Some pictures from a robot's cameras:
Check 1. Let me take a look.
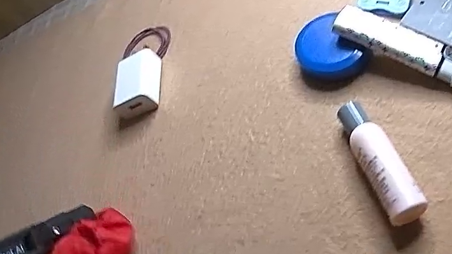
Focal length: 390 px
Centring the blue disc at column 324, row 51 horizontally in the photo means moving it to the left.
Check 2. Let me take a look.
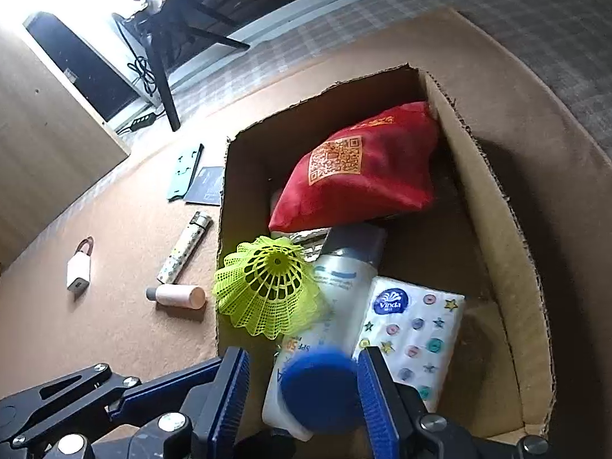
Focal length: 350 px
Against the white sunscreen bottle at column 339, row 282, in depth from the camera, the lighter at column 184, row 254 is farther.
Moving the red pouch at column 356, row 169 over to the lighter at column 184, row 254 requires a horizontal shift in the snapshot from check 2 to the left.
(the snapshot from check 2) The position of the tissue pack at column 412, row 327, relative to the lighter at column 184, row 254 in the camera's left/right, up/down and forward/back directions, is 7.2 inches right, 1.8 inches down and 6.4 inches back.
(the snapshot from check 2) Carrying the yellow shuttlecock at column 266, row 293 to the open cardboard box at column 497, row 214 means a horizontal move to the right in the frame.
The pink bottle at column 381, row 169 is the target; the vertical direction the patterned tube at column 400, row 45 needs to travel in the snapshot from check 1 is down.
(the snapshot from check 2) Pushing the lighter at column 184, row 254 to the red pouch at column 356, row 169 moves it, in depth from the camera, closer
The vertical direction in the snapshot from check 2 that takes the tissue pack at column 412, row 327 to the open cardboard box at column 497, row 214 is up.
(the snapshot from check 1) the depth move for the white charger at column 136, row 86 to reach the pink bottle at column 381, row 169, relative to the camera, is closer
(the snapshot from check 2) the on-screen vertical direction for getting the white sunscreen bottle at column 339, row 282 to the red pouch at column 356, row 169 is up
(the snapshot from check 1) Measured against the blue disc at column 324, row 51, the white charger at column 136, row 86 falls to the left in the image.
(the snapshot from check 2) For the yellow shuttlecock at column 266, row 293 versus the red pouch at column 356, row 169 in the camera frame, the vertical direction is down.
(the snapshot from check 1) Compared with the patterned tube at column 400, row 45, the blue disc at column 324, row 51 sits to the left in the photo.
